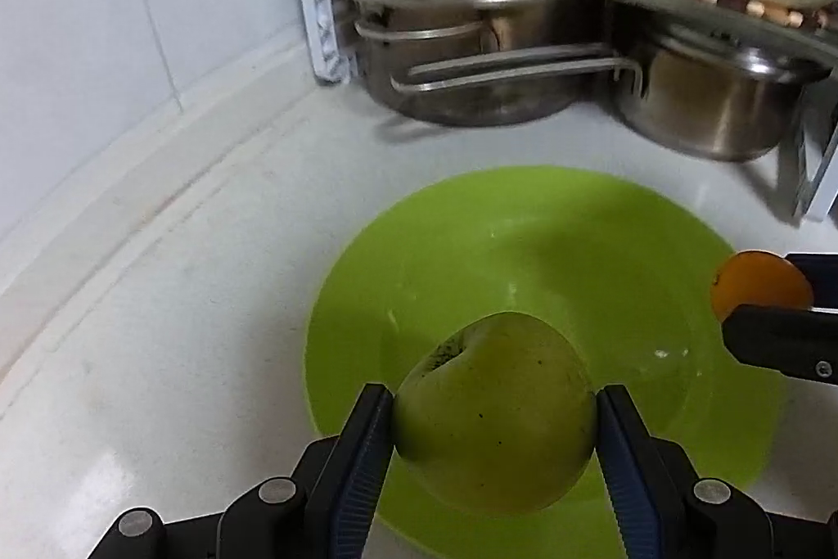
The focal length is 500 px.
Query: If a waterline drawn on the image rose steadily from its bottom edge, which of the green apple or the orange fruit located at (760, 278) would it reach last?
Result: the orange fruit
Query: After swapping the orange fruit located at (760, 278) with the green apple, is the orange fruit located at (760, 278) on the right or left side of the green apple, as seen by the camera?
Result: left
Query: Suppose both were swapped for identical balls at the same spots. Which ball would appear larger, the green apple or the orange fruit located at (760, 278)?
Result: the green apple
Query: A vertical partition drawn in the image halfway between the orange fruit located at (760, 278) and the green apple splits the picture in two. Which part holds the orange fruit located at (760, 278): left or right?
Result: right
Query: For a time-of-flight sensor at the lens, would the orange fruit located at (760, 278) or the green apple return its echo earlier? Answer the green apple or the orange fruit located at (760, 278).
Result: the green apple
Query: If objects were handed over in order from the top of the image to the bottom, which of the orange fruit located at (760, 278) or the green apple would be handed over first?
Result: the orange fruit
